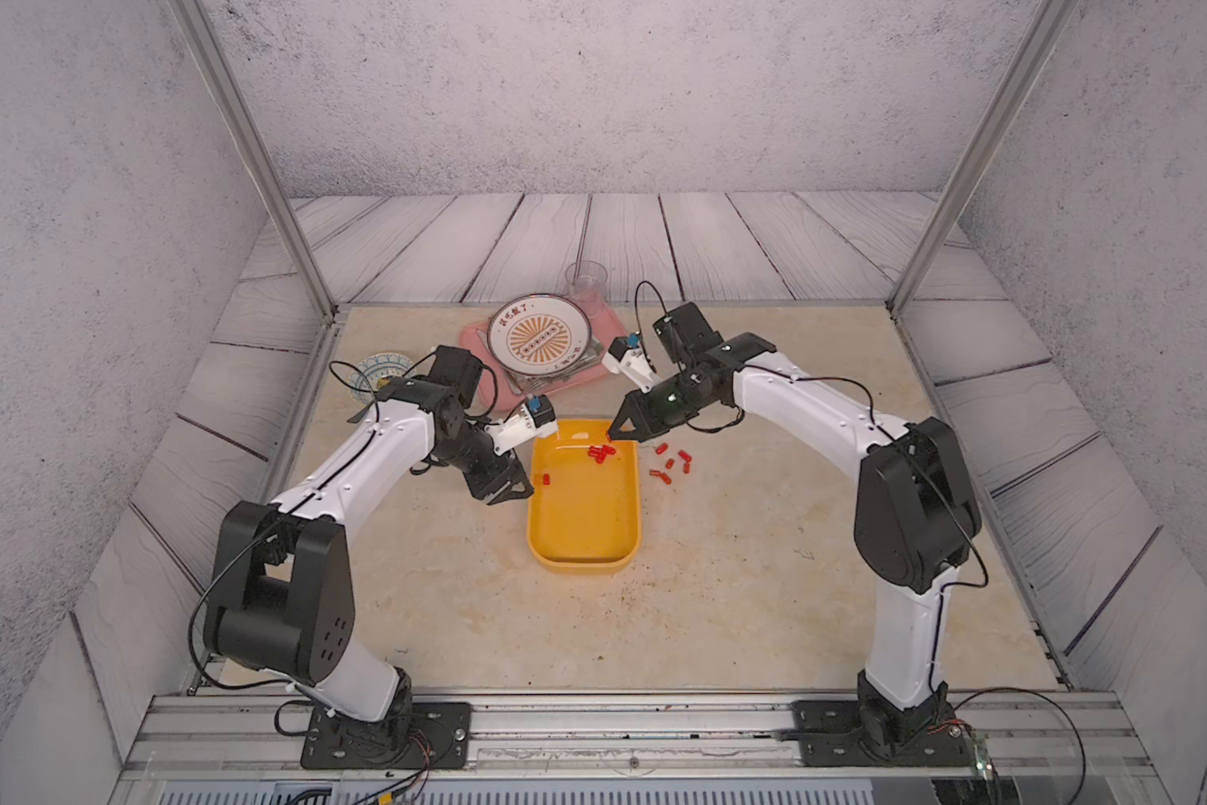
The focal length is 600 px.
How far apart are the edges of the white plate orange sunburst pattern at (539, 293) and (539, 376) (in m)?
0.178
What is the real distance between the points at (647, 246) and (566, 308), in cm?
19.8
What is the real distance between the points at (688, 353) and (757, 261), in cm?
53.8
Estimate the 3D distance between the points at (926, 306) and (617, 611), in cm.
85.4
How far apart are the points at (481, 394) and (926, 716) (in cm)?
76.8
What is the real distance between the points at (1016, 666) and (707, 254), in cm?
79.5
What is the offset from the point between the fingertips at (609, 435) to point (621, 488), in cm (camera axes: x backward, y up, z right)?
-7.7, -9.5, 2.2
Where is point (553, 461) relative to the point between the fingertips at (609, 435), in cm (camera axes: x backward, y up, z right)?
-12.0, -5.9, -8.7
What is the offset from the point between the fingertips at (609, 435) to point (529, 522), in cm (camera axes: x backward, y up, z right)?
1.4, -12.3, -11.6
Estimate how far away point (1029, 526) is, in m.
0.922
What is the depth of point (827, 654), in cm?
81.5
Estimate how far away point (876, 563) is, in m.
0.544
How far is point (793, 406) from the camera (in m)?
0.603
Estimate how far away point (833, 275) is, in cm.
123.1
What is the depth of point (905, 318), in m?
1.265
